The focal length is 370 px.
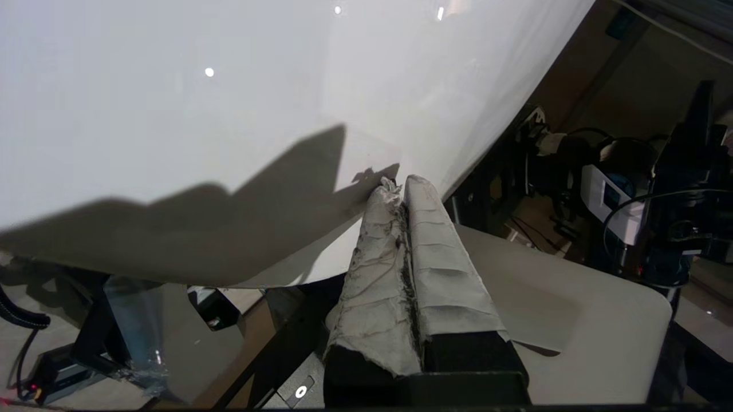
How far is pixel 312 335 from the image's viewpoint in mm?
378

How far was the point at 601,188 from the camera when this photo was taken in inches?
19.75

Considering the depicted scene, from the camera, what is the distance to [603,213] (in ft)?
1.657
